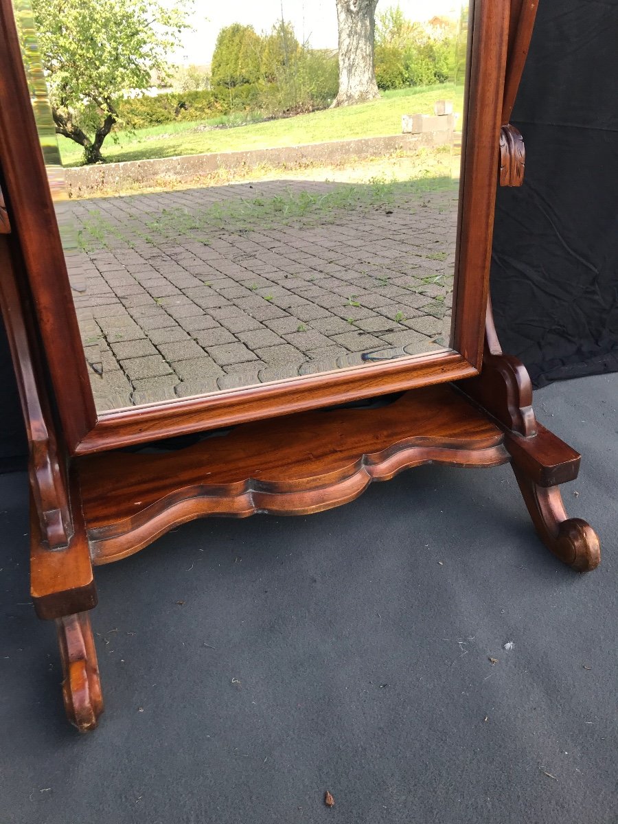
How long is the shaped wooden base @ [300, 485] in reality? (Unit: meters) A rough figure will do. 0.7
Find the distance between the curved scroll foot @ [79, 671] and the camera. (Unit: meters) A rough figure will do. 1.2
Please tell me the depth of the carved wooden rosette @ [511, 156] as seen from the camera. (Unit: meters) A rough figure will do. 1.3
